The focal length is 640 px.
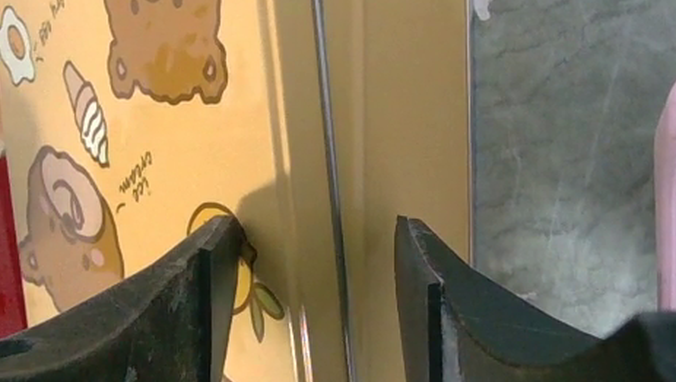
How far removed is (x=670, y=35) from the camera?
140mm

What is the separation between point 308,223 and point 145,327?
5.5 cm

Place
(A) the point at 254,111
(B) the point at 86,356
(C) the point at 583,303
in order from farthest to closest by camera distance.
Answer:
(C) the point at 583,303
(A) the point at 254,111
(B) the point at 86,356

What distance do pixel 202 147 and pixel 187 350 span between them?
2.55 inches

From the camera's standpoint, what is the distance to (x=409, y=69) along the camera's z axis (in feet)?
0.49

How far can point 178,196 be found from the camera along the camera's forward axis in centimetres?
16.7

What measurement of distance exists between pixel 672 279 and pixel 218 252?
0.291 feet

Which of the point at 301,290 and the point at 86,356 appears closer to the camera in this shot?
the point at 86,356

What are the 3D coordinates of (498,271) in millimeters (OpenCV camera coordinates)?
(45, 22, 178)

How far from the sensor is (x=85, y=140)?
0.20m

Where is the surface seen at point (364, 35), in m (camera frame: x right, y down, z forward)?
(0.006, -0.035, 0.139)

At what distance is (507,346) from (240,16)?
9.3 cm

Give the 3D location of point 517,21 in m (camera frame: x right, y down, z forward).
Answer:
(0.048, -0.045, 0.166)

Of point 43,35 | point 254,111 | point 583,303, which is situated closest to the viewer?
point 254,111

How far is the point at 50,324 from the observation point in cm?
8.7

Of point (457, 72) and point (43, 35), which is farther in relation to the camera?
point (43, 35)

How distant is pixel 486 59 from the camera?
0.569 feet

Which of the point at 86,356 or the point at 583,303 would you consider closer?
the point at 86,356

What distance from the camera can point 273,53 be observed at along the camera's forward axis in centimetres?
13.0

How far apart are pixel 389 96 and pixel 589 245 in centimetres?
6.4

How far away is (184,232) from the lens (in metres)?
0.17

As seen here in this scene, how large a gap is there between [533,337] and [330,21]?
82 mm

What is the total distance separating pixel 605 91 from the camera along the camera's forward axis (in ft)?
0.50
